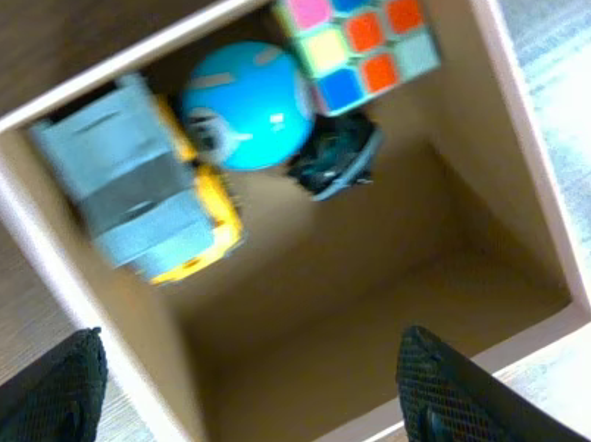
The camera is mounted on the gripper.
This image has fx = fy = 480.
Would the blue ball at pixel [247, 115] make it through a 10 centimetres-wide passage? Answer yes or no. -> yes
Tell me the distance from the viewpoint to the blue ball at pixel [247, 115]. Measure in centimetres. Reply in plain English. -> In camera coordinates, the blue ball at pixel [247, 115] has a depth of 20.1 centimetres.
